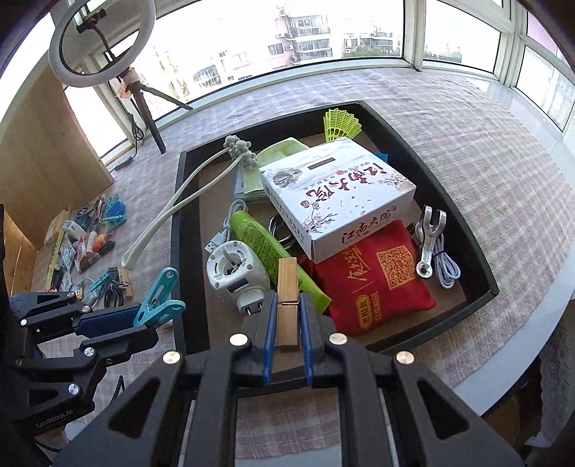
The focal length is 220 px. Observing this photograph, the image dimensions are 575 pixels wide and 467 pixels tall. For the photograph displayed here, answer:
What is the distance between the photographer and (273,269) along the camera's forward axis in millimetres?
212

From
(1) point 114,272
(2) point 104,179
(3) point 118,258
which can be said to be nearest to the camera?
(1) point 114,272

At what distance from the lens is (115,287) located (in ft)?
0.819

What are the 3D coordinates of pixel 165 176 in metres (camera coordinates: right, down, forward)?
(-0.235, -0.121, 0.366)

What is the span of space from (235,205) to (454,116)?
50.4 centimetres

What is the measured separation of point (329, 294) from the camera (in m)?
0.186

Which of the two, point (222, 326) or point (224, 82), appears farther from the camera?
point (224, 82)

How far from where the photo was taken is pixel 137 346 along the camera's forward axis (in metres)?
0.095

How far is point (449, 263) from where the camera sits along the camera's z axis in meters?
0.191

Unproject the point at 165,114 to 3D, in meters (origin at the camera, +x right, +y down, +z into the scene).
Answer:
(-0.341, -0.347, 0.475)

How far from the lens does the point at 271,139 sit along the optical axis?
1.090ft

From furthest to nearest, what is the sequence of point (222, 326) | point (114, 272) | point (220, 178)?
point (114, 272) → point (220, 178) → point (222, 326)

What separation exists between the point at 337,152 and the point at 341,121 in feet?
0.302

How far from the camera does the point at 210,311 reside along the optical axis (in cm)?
22.9

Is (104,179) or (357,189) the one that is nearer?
(357,189)

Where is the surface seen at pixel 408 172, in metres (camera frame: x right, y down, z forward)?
(0.156, -0.086, 0.247)

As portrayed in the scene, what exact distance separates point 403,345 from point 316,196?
14.5cm

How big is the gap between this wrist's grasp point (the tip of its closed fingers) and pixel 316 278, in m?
0.071

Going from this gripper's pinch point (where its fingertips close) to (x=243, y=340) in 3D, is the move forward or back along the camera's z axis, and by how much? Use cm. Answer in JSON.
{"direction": "back", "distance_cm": 5.5}

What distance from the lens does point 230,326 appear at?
218 millimetres

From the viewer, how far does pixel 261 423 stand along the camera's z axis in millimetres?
166

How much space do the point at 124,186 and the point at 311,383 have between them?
0.532 m

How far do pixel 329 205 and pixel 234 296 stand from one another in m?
0.117

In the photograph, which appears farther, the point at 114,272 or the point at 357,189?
the point at 114,272

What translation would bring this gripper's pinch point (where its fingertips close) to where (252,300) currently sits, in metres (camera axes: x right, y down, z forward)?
(-0.034, 0.019, 0.064)

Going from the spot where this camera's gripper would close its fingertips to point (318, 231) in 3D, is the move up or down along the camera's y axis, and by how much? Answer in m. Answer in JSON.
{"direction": "up", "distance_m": 0.042}

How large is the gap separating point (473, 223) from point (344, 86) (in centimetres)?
41.4
